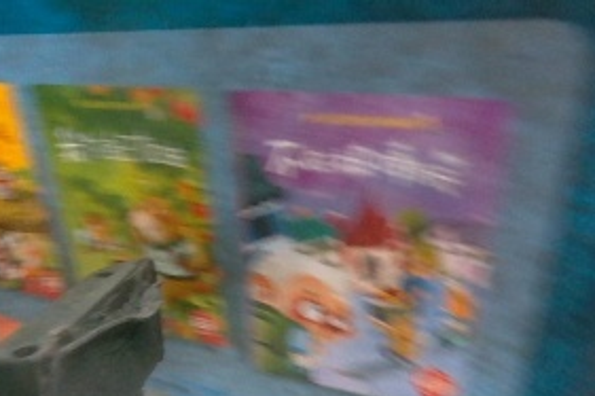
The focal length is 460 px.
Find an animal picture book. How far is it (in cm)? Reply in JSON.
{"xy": [121, 132], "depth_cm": 10.3}
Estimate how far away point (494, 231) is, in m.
0.083
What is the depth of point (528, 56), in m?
0.071
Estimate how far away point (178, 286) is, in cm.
10.6
